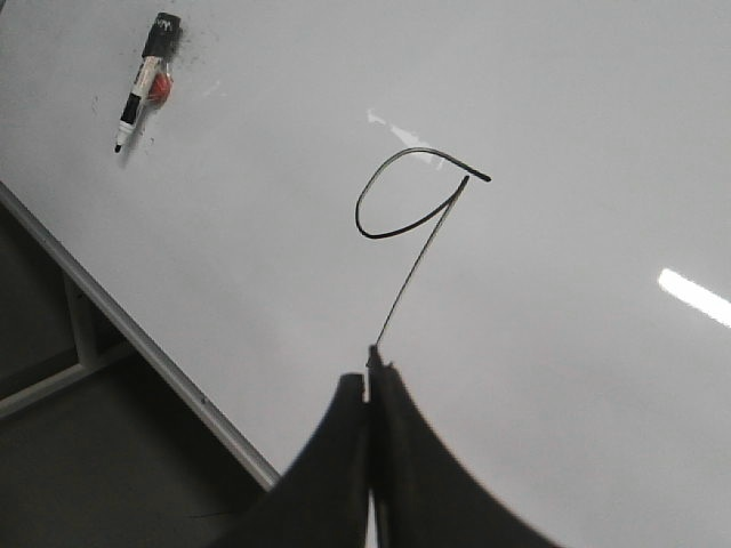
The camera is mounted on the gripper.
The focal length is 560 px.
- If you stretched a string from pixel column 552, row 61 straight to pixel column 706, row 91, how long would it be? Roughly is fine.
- approx. 9 centimetres
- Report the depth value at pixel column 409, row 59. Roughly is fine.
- approx. 43 centimetres
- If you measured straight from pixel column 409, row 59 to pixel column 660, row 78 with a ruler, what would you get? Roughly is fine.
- approx. 17 centimetres
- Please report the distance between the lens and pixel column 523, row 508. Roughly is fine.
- approx. 36 centimetres
